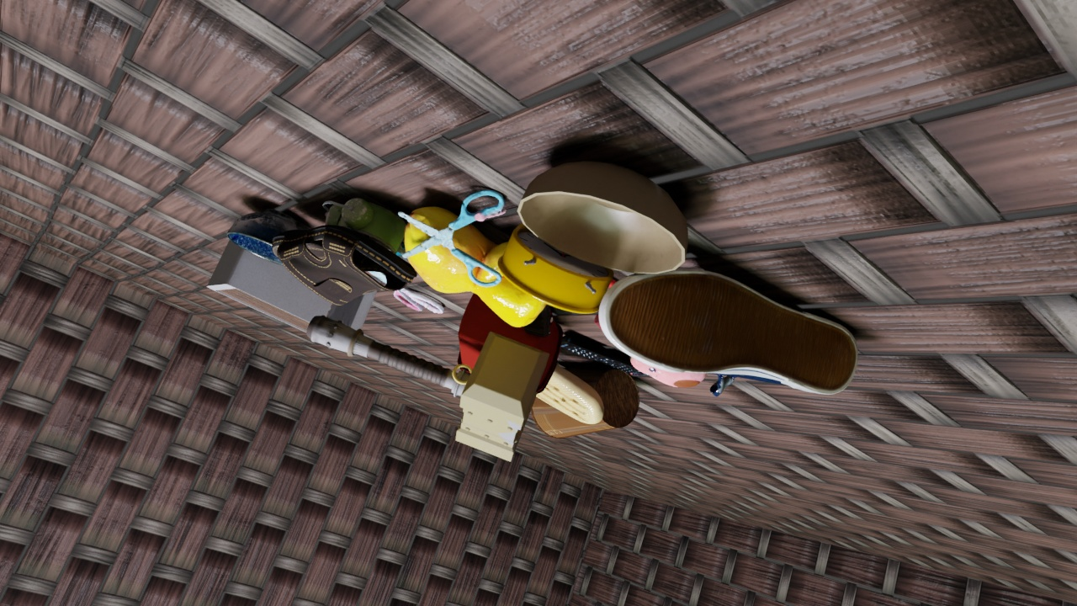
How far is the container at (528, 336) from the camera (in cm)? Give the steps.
Opposite edges: (458, 334), (559, 352)
Physical span across the line of sight ≈ 15.5 cm
Apparent span = √((559 − 458)² + (352 − 334)²) = 103 px
Focal length ≈ 770 px
Depth = focal length × physical span / apparent span = 770 × 15.5 / 103 = 115.9 cm
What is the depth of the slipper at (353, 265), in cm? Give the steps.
Opposite edges: (272, 242), (416, 274)
Physical span across the line of sight ≈ 18.7 cm
Apparent span = √((416 − 272)² + (274 − 242)²) = 148 px
Depth = focal length × physical span / apparent span = 770 × 18.7 / 148 = 97.3 cm
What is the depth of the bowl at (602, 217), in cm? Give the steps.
Opposite edges: (526, 189), (688, 243)
Physical span across the line of sight ≈ 15.0 cm
Apparent span = √((688 − 526)² + (243 − 189)²) = 171 px
Depth = focal length × physical span / apparent span = 770 × 15.0 / 171 = 67.5 cm
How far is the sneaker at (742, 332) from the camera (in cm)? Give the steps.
Opposite edges: (597, 310), (857, 349)
Physical span across the line of sight ≈ 27.6 cm
Apparent span = √((857 − 597)² + (349 − 310)²) = 263 px
Depth = focal length × physical span / apparent span = 770 × 27.6 / 263 = 80.8 cm
